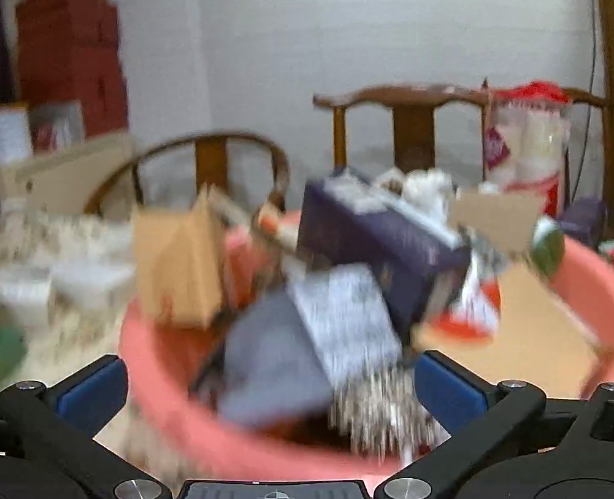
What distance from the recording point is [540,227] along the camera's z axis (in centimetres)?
31.8

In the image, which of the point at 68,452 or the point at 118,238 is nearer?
the point at 68,452

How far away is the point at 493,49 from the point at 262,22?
776mm

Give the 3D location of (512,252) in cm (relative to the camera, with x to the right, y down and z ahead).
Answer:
(15.0, 0.2, 31.2)

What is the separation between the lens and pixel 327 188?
0.320 metres

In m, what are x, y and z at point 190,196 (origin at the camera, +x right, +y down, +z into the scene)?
(-0.419, -0.193, 1.616)

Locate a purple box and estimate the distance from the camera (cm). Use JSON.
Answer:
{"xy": [378, 235], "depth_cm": 27.4}

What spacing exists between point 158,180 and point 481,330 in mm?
1579

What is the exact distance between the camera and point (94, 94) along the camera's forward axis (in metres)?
1.388

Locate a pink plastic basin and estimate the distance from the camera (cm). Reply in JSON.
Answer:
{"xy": [610, 297], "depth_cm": 27.1}

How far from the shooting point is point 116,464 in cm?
6.4

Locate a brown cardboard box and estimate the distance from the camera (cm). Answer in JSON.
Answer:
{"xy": [180, 261], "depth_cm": 28.8}

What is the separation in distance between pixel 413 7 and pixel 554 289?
4.107 ft

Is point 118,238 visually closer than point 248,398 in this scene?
No

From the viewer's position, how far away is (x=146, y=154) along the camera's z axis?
1482mm

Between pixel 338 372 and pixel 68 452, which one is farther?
pixel 338 372

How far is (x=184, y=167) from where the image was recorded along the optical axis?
5.216 feet

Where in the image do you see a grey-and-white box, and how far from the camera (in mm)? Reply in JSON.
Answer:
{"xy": [316, 334], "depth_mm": 236}

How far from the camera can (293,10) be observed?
4.500ft

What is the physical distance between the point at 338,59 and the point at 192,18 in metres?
0.554

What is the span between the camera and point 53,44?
1.227 meters
